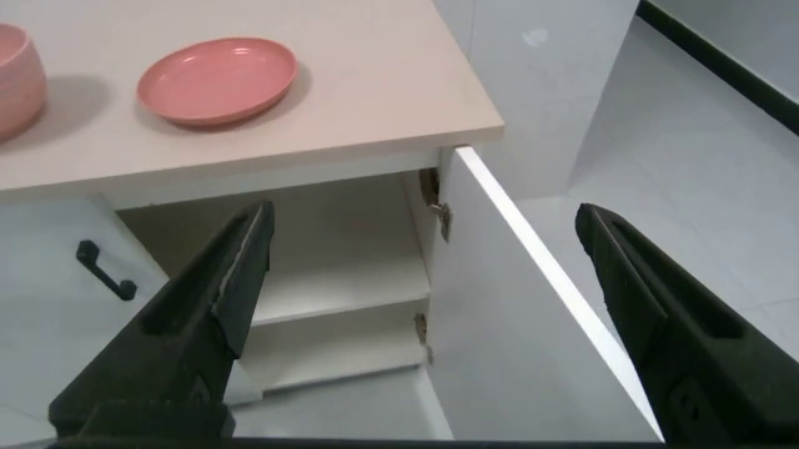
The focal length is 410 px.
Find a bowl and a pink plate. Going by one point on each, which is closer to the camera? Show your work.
Bowl: pixel (23, 81), depth ≈ 40.2 cm
Pink plate: pixel (222, 79), depth ≈ 48.4 cm
Comparison: 40.2 < 48.4
Closer to the camera: bowl
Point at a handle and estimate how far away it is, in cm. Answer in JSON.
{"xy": [88, 253], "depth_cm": 46.0}
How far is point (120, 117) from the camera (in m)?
0.437
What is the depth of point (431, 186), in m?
0.556
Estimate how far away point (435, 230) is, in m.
0.617
